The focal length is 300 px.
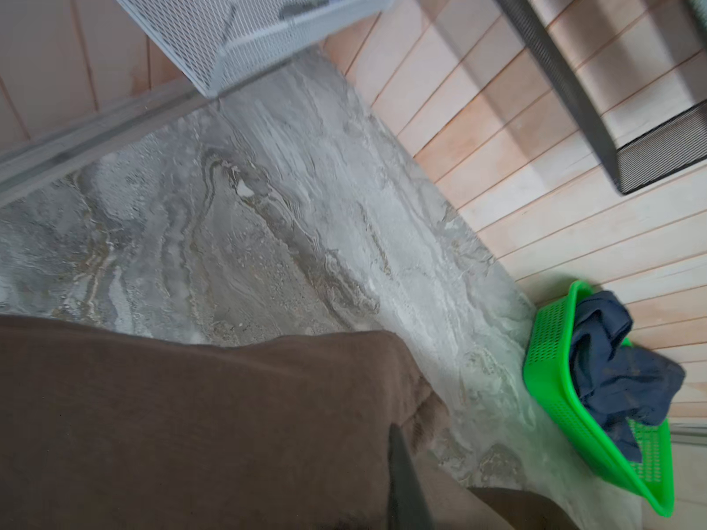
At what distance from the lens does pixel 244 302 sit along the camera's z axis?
1.093 ft

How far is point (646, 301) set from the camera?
53.9 centimetres

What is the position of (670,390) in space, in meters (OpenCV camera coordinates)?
(0.655, 0.241, 0.562)

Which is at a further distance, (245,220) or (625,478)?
(625,478)

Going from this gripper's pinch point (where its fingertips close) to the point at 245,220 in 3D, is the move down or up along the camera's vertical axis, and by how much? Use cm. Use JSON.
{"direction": "up", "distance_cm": 10.2}

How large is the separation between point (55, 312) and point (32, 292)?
21 mm

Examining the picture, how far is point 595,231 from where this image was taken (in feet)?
1.665

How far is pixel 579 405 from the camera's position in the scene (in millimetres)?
429

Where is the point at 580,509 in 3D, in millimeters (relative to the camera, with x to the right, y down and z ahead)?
(417, 419, 505)

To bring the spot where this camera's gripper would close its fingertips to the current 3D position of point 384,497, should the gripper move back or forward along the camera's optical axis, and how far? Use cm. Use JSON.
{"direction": "back", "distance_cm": 2.7}

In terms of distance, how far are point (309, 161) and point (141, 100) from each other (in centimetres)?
21.2

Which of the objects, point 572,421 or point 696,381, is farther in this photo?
point 696,381

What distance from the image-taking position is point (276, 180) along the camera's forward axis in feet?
1.316

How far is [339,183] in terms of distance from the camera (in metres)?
0.454

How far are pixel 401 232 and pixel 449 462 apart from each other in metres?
0.325

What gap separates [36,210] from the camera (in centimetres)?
27.5

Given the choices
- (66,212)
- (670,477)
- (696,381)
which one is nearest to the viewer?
(66,212)

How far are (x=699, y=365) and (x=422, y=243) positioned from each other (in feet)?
2.115

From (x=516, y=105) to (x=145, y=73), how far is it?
1.664 feet

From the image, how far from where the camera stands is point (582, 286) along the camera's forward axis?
55.7 centimetres

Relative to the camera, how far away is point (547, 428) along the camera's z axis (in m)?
0.526

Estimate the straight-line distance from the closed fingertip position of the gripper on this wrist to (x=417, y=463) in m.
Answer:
0.040

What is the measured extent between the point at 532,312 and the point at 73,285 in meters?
0.721

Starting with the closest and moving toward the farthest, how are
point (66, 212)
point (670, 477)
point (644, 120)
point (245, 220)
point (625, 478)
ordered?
point (66, 212), point (245, 220), point (644, 120), point (625, 478), point (670, 477)

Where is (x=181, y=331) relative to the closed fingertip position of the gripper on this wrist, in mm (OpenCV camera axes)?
(-170, 7, 204)

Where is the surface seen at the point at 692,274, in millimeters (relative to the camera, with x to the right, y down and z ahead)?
(584, 15, 474)

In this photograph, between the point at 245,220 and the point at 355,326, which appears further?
the point at 355,326
